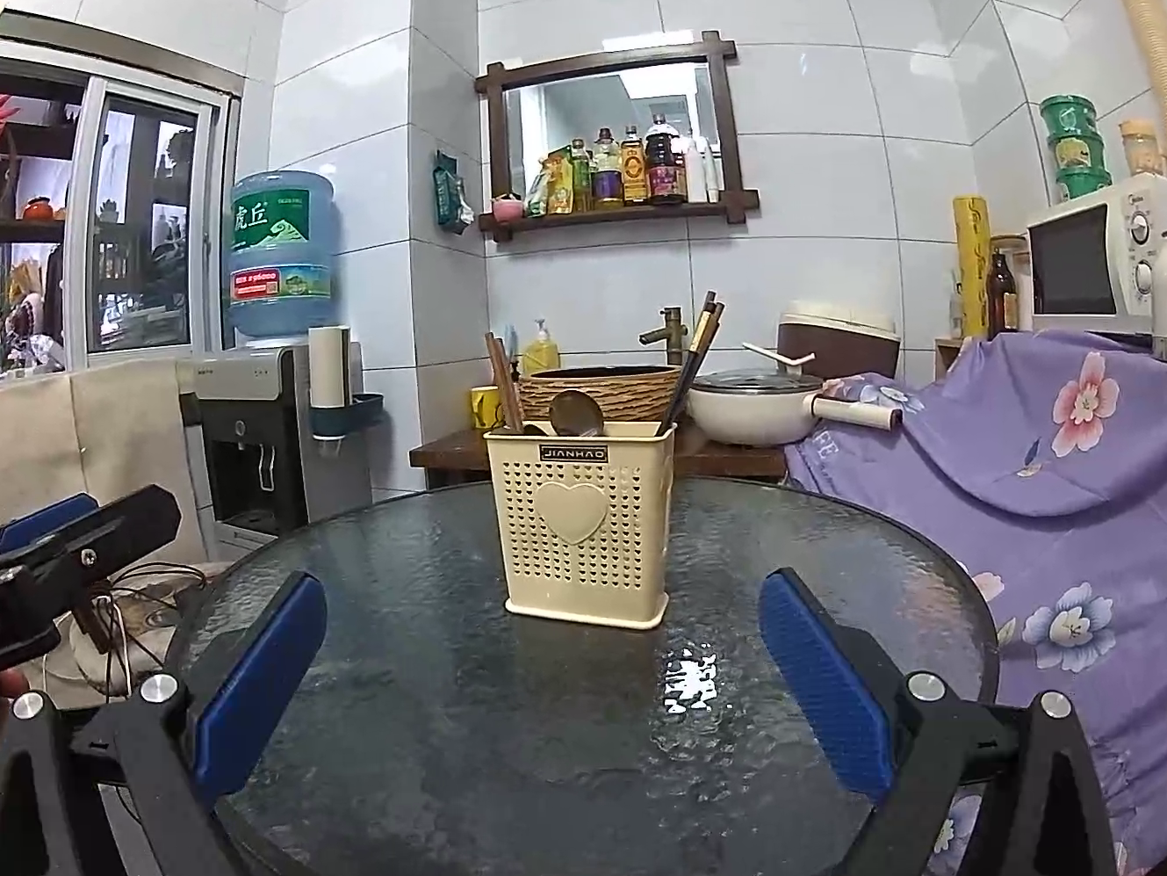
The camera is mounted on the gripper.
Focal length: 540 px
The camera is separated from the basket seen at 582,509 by 40.1 cm.
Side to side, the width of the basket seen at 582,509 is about 13.5 cm.
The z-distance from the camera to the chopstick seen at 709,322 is 39.9 cm.
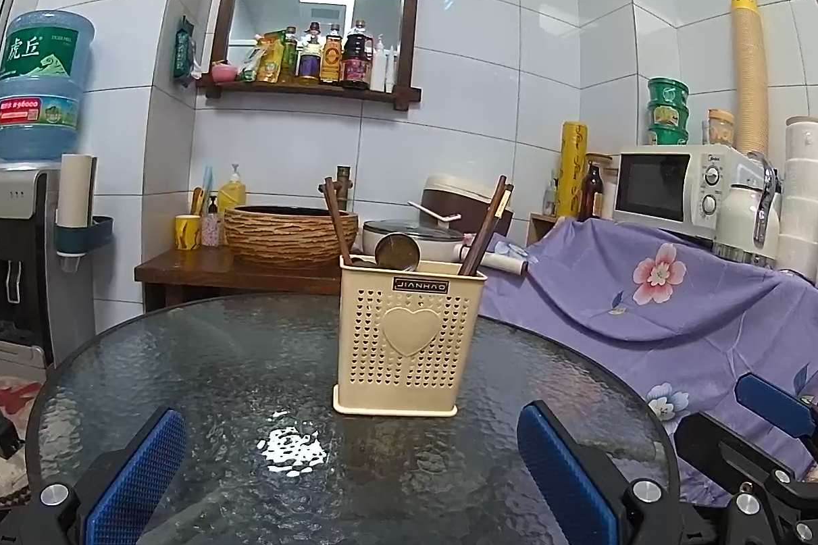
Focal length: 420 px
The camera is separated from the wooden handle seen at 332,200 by 42.8 cm.
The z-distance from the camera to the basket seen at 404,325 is 39.4 cm.
